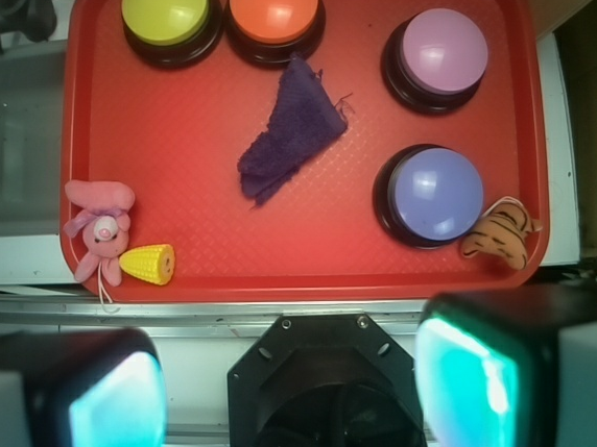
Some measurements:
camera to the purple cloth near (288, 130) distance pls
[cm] 28.3 centimetres.
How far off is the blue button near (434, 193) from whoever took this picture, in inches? Its depth is about 10.2 inches.
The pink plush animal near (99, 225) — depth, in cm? Its depth is about 26.6 centimetres.
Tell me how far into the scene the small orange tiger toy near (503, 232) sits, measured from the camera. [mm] 266 millimetres from the camera.
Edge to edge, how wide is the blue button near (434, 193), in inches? Roughly 3.0 inches.
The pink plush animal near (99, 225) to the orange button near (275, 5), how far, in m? Roughly 0.223 metres in a straight line.
